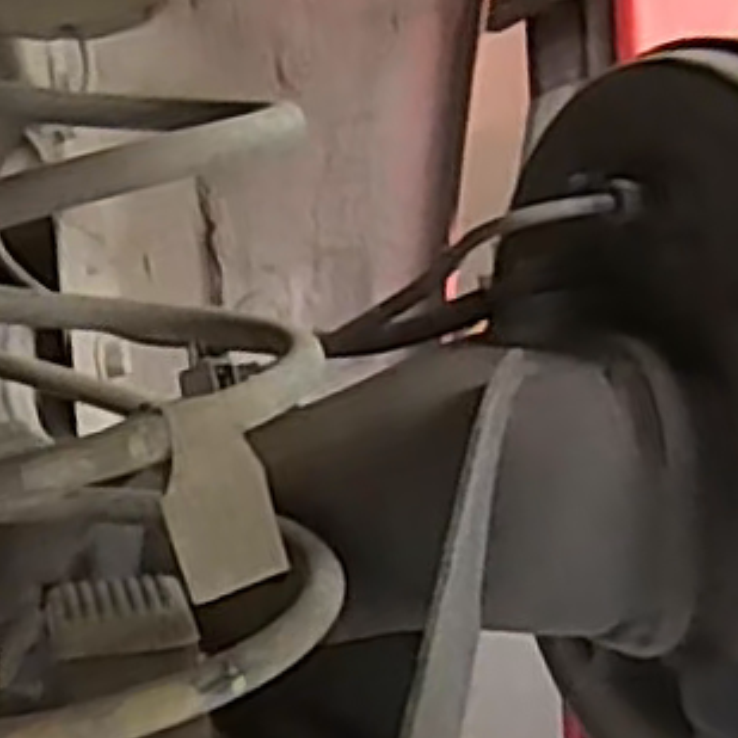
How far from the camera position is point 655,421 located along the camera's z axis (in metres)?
0.38

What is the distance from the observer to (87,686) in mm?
355

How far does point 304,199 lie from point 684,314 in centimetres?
42.8

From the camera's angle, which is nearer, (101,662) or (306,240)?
(101,662)

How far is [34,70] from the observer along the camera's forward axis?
62.9 cm

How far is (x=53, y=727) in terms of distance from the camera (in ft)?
1.05

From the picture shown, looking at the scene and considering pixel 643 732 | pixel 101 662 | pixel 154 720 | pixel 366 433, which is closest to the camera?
pixel 154 720

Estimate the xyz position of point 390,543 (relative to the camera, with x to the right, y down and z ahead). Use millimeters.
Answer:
(6, 50, 403)

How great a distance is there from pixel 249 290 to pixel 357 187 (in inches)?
3.35

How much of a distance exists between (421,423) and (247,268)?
1.369 feet

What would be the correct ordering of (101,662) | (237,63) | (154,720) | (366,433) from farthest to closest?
(237,63) > (366,433) > (101,662) > (154,720)

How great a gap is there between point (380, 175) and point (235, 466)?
19.84 inches

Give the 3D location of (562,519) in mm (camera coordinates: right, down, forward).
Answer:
(52, 41, 383)

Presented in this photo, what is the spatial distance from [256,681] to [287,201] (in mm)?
503

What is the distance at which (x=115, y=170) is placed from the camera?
322mm

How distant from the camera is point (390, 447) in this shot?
0.41 meters

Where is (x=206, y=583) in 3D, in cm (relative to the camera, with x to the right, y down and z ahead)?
(-3.8, 5.0, 32.2)

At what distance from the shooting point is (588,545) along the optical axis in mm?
382

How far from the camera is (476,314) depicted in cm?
45.8

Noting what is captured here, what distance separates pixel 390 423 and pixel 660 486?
7.8cm

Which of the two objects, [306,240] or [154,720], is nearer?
[154,720]

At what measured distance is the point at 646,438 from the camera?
0.38 m

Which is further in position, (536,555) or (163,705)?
(536,555)
